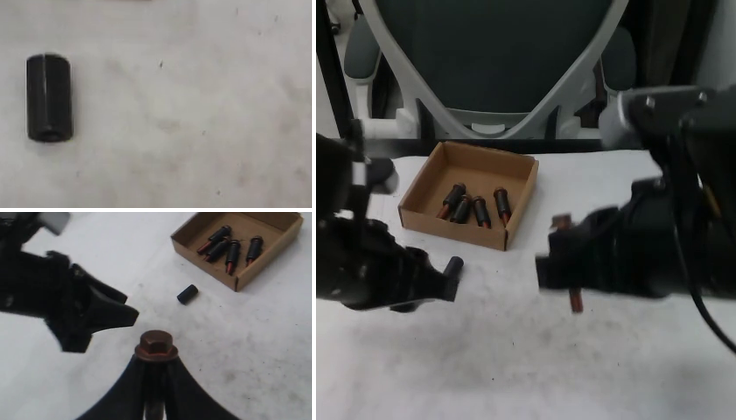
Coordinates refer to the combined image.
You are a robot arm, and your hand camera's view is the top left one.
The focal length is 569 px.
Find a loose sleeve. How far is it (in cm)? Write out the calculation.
Pixel: (47, 98)
Opposite edges: (50, 54), (50, 142)
Size in pixels = 142 − 54 = 88 px
Actual size ≈ 3.5 cm
Depth = focal length × actual size ÷ size in pixels = 569 × 3.5 ÷ 88 = 22.6 cm
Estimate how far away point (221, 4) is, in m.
0.27
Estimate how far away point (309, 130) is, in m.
0.27
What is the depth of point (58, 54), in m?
0.24
